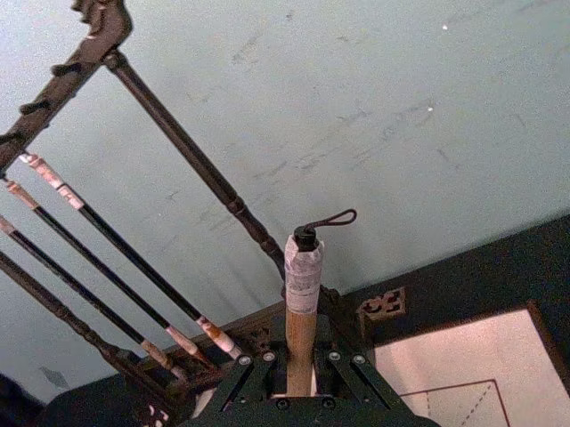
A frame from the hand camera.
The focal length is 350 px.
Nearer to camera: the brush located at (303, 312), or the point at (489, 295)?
The brush located at (303, 312).
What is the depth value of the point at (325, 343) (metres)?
0.15 m.
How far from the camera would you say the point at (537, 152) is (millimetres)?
305 mm.
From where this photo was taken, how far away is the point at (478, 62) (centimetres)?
28 cm.
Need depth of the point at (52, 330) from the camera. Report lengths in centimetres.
65 cm.
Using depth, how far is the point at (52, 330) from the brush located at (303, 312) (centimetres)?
69 cm.
